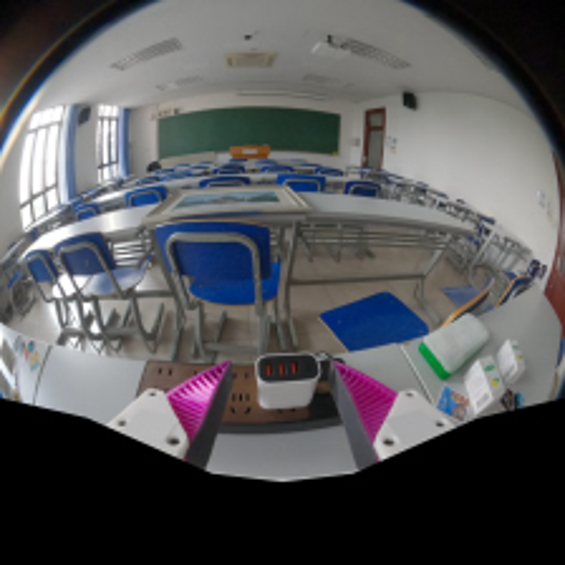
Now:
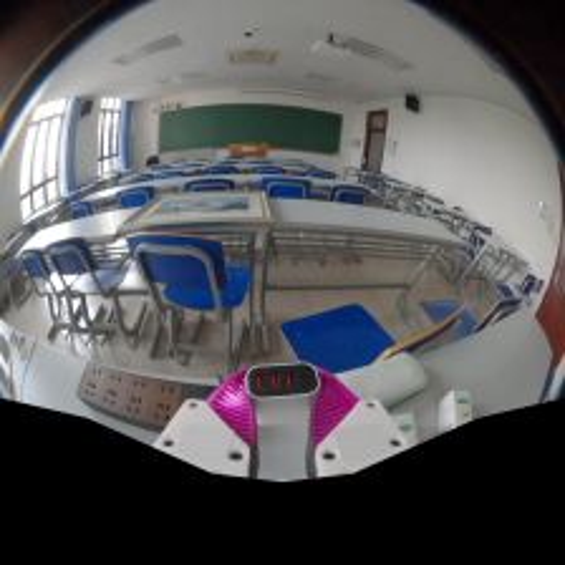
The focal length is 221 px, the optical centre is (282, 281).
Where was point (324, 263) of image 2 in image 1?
[339, 259]
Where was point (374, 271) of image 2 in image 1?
[387, 264]
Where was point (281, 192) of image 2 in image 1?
[297, 188]
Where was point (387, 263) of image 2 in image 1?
[398, 257]
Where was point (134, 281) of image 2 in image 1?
[151, 282]
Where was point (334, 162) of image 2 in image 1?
[335, 161]
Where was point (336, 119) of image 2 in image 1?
[334, 119]
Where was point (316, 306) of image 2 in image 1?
[337, 300]
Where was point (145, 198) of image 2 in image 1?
[156, 198]
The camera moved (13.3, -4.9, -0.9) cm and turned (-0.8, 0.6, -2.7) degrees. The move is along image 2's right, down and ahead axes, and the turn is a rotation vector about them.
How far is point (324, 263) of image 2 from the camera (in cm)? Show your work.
Same point in image 1: (339, 259)
Lens distortion: small
Corrected for the turn = (339, 259) rotated by (0.8, -0.6, 2.7) degrees = (338, 259)
Parallax in x = 338 − 324 = 14 px
Pixels from centre = 338 − 282 = 56 px
Depth = (focal length × move right − pixels from centre × move ahead) / parallax = (221 × 13.3 − 56 × (-0.9)) / 14 = (2939.3 − (-50.4)) / 14 = 2989.7 / 14 = 213.5 cm
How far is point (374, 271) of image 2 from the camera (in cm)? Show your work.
Same point in image 1: (387, 264)
Lens distortion: too large to triangulate
Depth by eye ≈ 214.8 cm
